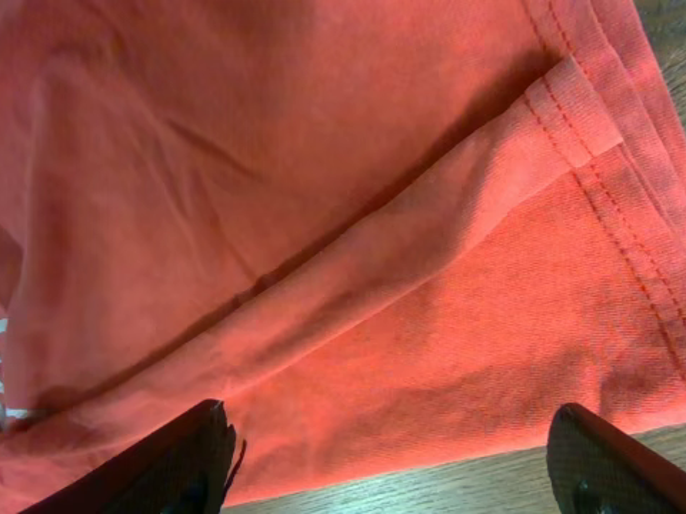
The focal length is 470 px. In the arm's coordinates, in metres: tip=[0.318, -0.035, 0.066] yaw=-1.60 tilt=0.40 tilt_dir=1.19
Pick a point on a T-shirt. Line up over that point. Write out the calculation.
T-shirt: at (333, 213)
Where the gripper would land: (468, 299)
Error right in the picture ≈ -0.052 m
Error up in the picture ≈ 0.025 m
Picture right, in the arm's axes = (cos(yaw), sin(yaw)) = (cos(-1.60), sin(-1.60)) = (-0.029, -1.000)
Picture up, in the arm's axes = (-sin(yaw), cos(yaw)) = (1.000, -0.029)
Move = error right * picture right + error up * picture up = -0.052 * (-0.029, -1.000) + 0.025 * (1.000, -0.029) = (0.027, 0.051) m
Target = tip + move = (0.318, -0.035) + (0.027, 0.051) = (0.345, 0.016) m
Length of the move = sqrt(0.027^2 + 0.051^2) = 0.058 m
Lined up already (within 0.02 m)? 0.058 >= 0.02, so no
